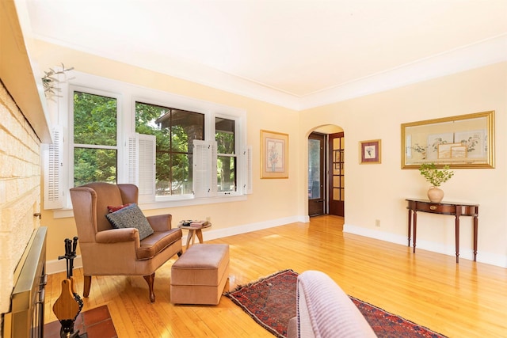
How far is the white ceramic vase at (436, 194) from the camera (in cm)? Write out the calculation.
Edges: (427, 194), (444, 194)
True span: about 23.4 cm
Apparent span = 444 - 427 = 17 px
Focal length: about 240 px
Depth = focal length * true span / apparent span = 240 * 23.4 / 17 = 330.4 cm
